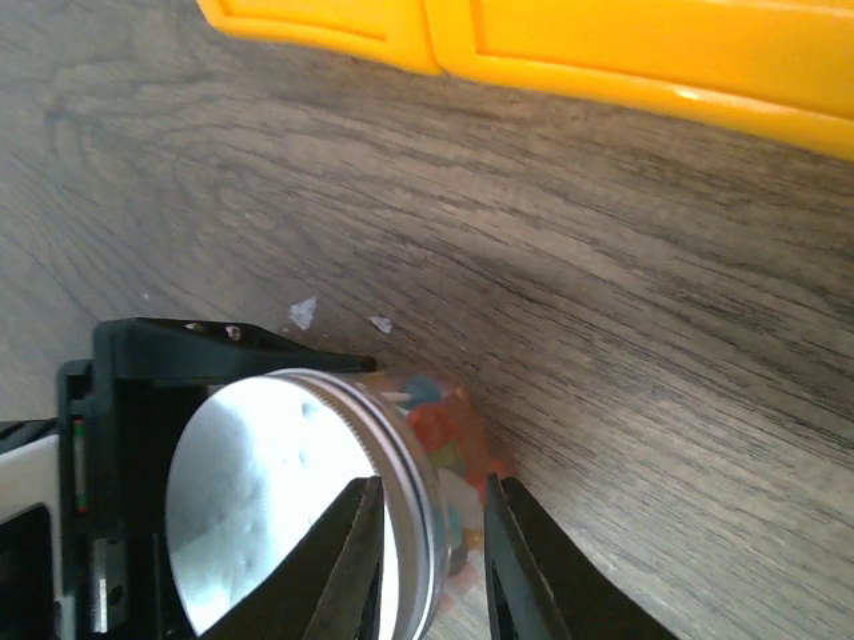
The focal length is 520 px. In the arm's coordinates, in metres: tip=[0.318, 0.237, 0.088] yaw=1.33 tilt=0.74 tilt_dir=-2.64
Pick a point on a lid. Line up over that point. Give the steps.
Lid: at (271, 447)
Spot straight below the gripper: (563, 449)
Gap right in the image ≈ -0.051 m
Gap up in the image ≈ 0.005 m
Image right, in the arm's axes = (cos(yaw), sin(yaw)) = (cos(1.33), sin(1.33)) = (0.238, 0.971)
Image up, in the arm's axes = (-sin(yaw), cos(yaw)) = (-0.971, 0.238)
Move = gap right × image right + gap up × image up = -0.051 × (0.238, 0.971) + 0.005 × (-0.971, 0.238) = (-0.017, -0.048) m
New position = tip + move = (0.318, 0.237) + (-0.017, -0.048) = (0.301, 0.189) m
Length of the move = √((-0.017)² + (-0.048)²) = 0.051 m
Lined up before moving (within 0.02 m)? 0.051 ≥ 0.02, so no
